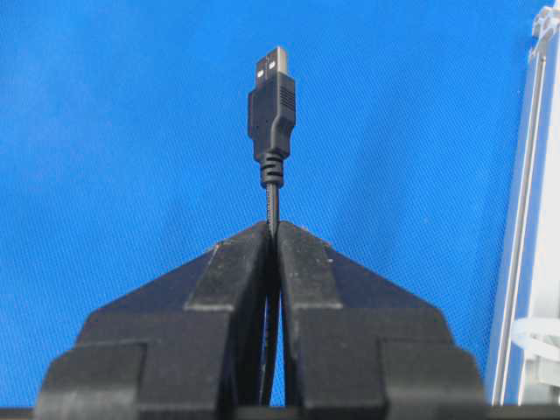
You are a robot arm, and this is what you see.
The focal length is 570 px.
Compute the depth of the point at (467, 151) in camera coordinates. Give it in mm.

238 mm

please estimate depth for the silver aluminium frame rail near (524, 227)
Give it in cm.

22.2 cm

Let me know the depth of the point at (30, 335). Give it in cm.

21.5 cm

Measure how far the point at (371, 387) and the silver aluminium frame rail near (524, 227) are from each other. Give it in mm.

179 mm

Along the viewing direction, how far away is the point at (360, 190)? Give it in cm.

22.9 cm

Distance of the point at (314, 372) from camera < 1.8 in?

no

